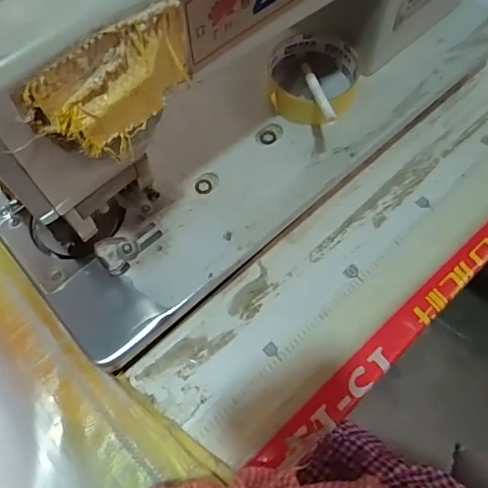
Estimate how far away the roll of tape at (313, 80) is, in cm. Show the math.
Opposite edges: (268, 75), (358, 75)
True size ≈ 8.0 cm
Apparent size = 358 - 268 = 90 px
Focal length ≈ 470 px
Distance from the camera = focal length * true size / apparent size = 470 * 8.0 / 90 = 41.8 cm
